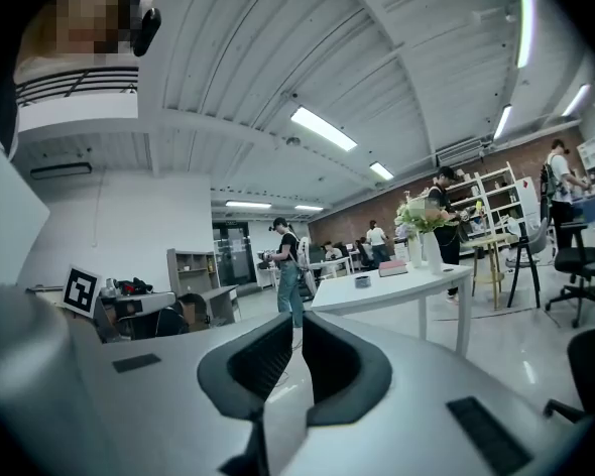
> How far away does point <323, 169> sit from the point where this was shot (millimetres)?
The camera is 3504 millimetres from point <323, 169>.
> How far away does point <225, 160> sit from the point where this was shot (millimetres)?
The camera is 2478 millimetres from point <225, 160>.
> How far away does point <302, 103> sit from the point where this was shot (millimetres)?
The camera is 1638 millimetres from point <302, 103>.
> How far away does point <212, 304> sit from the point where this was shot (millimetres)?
The camera is 2001 millimetres from point <212, 304>.
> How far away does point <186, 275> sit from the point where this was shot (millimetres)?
The camera is 1735 millimetres from point <186, 275>.
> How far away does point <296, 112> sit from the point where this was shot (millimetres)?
The camera is 1387 millimetres from point <296, 112>.
